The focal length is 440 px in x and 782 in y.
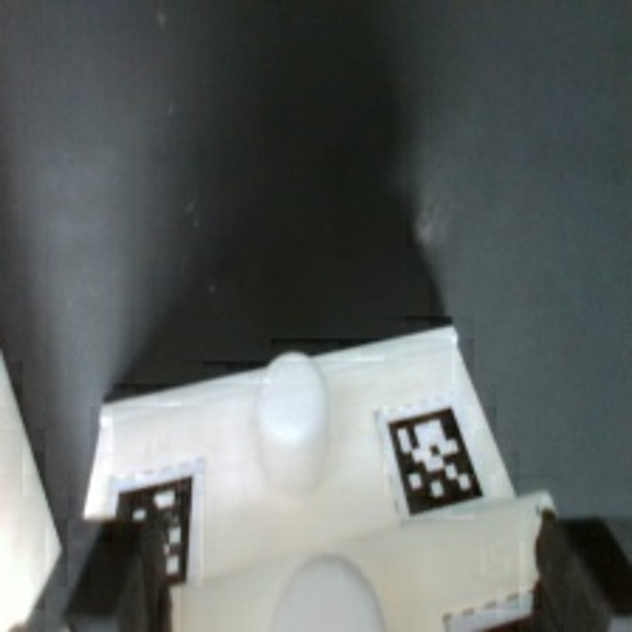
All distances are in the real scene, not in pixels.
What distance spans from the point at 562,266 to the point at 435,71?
0.06m

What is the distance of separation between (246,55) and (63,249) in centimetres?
5.7

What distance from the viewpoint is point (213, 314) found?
13.3 cm

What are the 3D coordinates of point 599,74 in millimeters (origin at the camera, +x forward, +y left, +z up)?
(130, -81, 39)

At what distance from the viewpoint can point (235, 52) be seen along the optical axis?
0.364ft

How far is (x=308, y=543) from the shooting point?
4.46 inches

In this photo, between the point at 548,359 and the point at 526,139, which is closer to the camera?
the point at 526,139

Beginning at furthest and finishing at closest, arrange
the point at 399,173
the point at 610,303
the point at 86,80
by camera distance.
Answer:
the point at 610,303 > the point at 399,173 > the point at 86,80

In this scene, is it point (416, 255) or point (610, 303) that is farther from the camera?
point (610, 303)

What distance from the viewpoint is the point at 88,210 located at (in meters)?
0.12

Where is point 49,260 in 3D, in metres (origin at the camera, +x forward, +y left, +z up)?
(0.119, 0.072, 0.008)

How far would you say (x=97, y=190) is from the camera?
116mm

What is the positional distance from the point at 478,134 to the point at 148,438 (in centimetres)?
10.2

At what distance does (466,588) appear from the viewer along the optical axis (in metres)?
0.10

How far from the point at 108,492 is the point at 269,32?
0.240ft

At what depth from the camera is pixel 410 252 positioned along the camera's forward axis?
13.8 centimetres

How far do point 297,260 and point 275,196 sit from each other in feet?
0.04

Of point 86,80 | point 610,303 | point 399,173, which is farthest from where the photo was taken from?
point 610,303

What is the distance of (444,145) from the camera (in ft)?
0.42

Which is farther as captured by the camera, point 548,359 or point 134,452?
point 548,359

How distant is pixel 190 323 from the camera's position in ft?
0.43

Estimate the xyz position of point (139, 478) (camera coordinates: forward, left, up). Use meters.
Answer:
(0.106, 0.043, -0.022)
